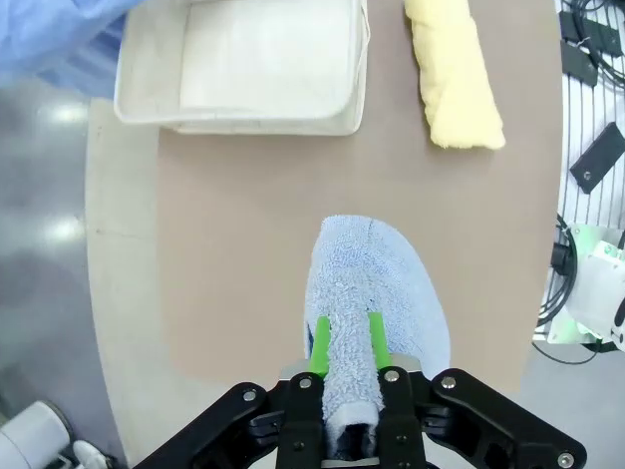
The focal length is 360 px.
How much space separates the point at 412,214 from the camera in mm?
468

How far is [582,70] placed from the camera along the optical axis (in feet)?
1.599

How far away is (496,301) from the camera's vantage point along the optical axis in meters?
0.465

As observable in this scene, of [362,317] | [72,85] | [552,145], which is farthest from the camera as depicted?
[72,85]

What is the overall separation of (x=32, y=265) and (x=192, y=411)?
1338 millimetres

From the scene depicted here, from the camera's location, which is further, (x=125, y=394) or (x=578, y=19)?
(x=125, y=394)

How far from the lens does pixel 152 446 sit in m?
1.788

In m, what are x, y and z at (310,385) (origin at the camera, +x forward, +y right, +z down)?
(0.104, -0.001, 0.046)

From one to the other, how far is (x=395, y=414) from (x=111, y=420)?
8.042 ft

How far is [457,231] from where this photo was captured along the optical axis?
0.461m

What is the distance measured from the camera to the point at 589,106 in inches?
20.07

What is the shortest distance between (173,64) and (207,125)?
0.444 ft

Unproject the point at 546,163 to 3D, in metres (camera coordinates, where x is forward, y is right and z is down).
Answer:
(0.421, 0.324, -0.099)

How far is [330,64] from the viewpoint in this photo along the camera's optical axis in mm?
448

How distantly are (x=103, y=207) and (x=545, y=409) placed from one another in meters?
2.392

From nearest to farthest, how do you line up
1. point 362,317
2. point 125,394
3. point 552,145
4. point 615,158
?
point 362,317 → point 552,145 → point 615,158 → point 125,394

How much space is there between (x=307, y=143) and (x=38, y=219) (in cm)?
201.0

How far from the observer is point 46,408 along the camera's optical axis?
1904 mm

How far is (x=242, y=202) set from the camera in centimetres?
50.6

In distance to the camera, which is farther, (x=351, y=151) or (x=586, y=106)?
(x=586, y=106)

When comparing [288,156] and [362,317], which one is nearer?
[362,317]

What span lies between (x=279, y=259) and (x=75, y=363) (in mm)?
2075

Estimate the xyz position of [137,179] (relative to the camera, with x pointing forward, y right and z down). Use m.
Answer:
(1.497, -0.795, -0.252)
